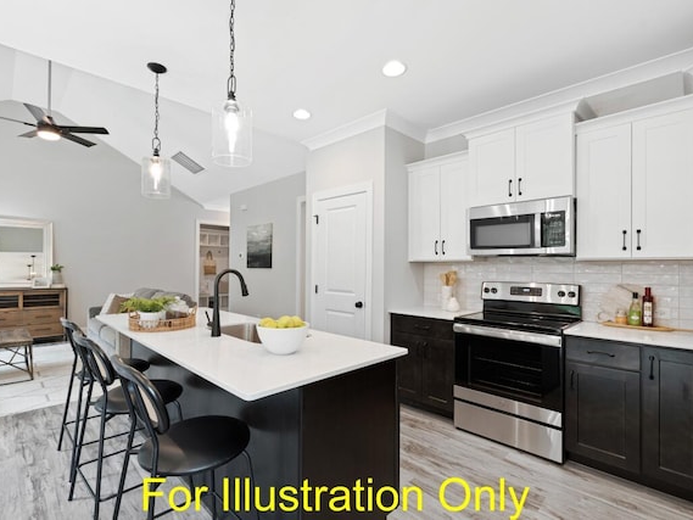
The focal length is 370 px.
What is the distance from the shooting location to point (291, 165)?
5698mm

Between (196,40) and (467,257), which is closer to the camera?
(196,40)

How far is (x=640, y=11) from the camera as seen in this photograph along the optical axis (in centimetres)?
207

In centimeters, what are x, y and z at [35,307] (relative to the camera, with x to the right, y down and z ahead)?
(-478, 73, 560)

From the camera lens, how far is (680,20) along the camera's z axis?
214 cm

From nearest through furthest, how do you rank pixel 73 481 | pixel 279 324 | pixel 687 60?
pixel 279 324 → pixel 73 481 → pixel 687 60

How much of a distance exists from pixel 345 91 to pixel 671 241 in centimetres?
245

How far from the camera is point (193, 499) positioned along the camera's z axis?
205 centimetres

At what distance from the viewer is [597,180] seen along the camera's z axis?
8.69 feet

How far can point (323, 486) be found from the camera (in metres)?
1.55

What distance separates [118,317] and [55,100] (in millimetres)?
4767

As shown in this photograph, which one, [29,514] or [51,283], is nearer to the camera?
[29,514]

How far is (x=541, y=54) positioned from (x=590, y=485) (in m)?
2.70

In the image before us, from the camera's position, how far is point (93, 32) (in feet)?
7.43

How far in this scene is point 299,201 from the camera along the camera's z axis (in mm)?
5760

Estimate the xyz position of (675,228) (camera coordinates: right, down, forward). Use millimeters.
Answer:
(2009, -194, 2357)

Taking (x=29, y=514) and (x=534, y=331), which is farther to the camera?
(x=534, y=331)

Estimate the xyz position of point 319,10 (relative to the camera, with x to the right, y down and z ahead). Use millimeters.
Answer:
(-151, -1384, 2071)

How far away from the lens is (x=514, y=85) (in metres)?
2.91

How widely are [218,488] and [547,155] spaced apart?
3043 millimetres

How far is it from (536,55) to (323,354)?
7.76ft

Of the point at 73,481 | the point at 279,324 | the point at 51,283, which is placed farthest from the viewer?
the point at 51,283

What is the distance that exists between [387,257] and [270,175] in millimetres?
3463
